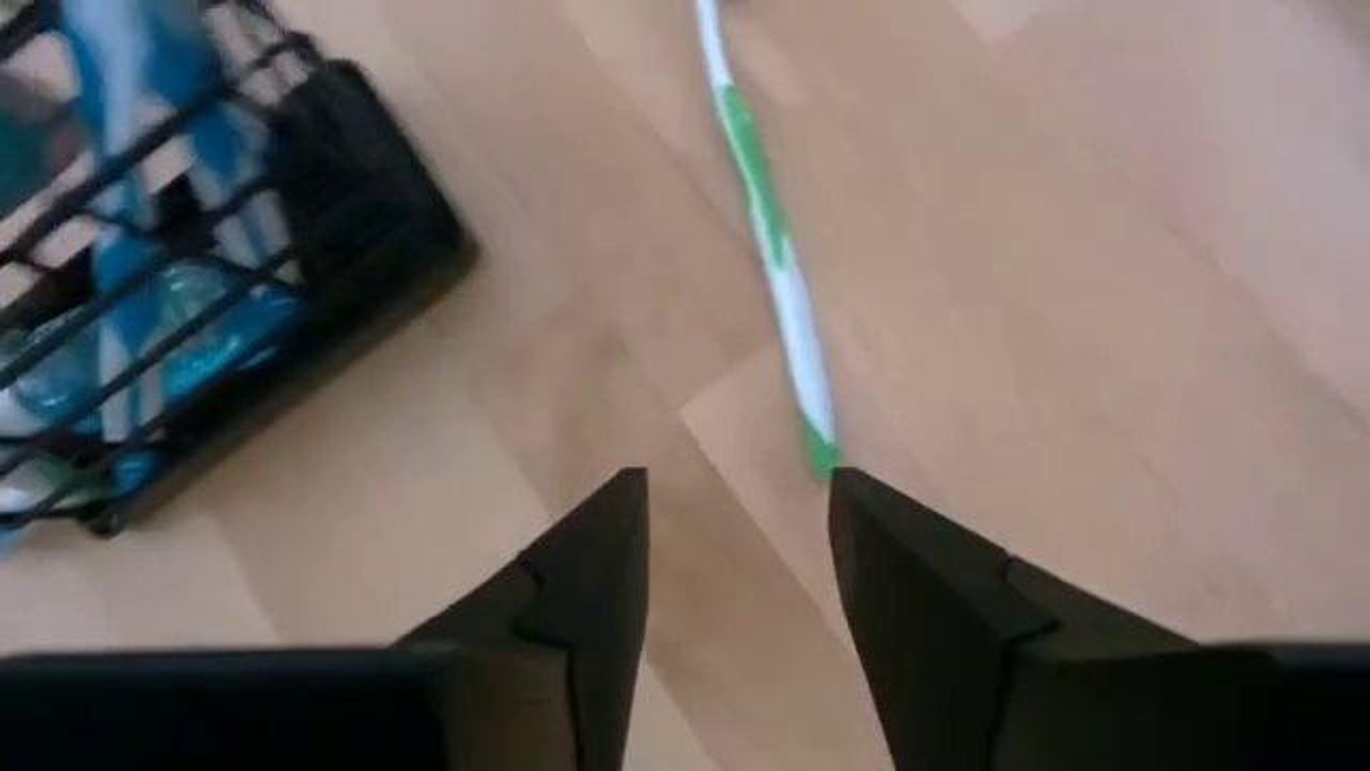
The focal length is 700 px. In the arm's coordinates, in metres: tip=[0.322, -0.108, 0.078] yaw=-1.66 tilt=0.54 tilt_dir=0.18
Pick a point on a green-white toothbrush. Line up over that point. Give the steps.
Green-white toothbrush: pixel (769, 238)
Spot straight below the gripper: (771, 495)
Error right in the picture ~ 0.001 m
Error up in the picture ~ 0.074 m
Picture right, in the arm's axes = (cos(yaw), sin(yaw)) = (cos(-1.66), sin(-1.66)) = (-0.089, -0.996)
Picture up, in the arm's axes = (-sin(yaw), cos(yaw)) = (0.996, -0.089)
Move = error right * picture right + error up * picture up = 0.001 * (-0.089, -0.996) + 0.074 * (0.996, -0.089) = (0.074, -0.008) m
Target = tip + move = (0.322, -0.108) + (0.074, -0.008) = (0.396, -0.116) m
Length of the move = sqrt(0.074**2 + (-0.008)**2) = 0.074 m
Lined up already (within 0.02 m)? 0.074 >= 0.02, so no
